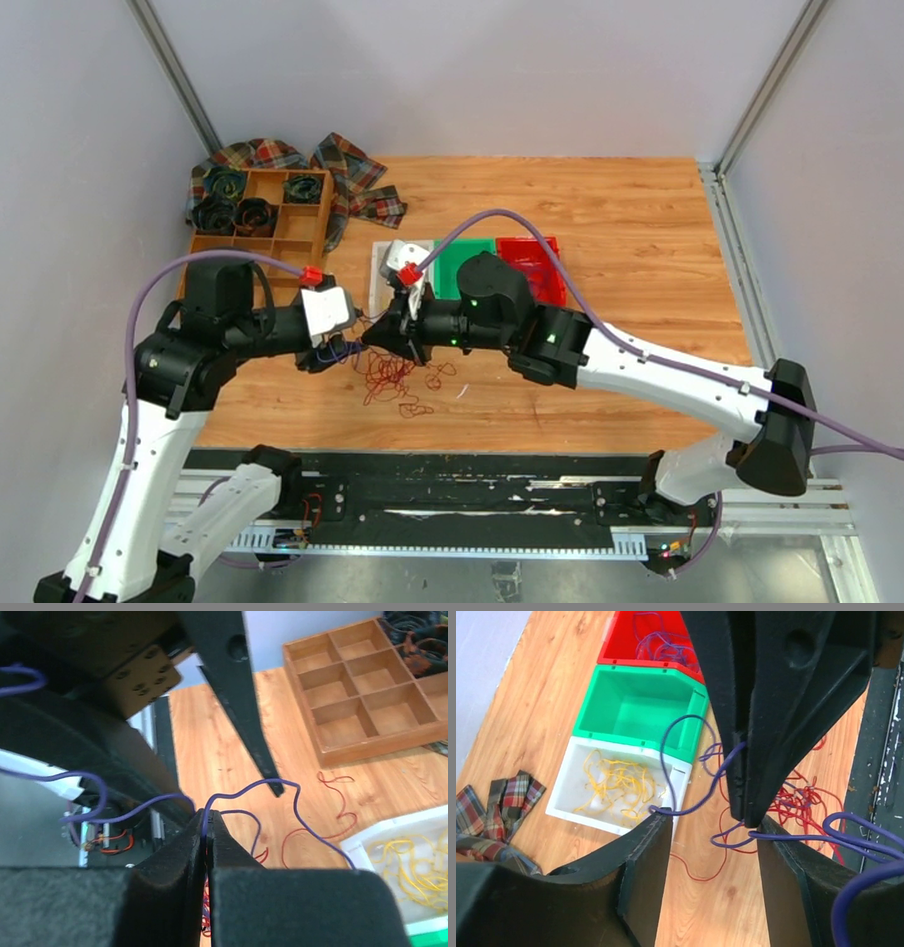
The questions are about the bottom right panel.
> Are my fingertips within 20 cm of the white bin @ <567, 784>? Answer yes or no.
no
